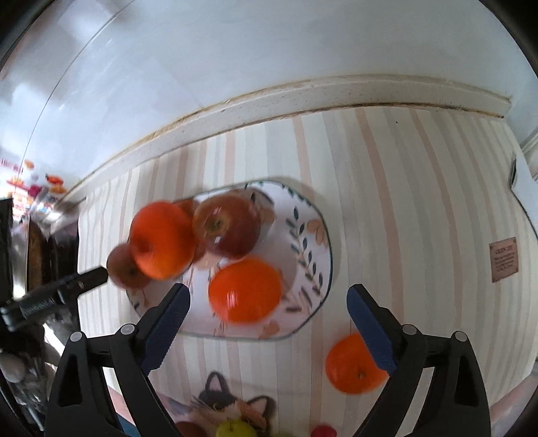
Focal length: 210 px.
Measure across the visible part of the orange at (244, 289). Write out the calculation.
Actual size ≈ 5.3 cm
Endpoints: (231, 264), (259, 319)
Size in the image = √((259 − 231)² + (319 − 264)²) = 62 px
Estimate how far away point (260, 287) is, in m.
0.166
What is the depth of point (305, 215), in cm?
19.3
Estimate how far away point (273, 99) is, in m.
0.222
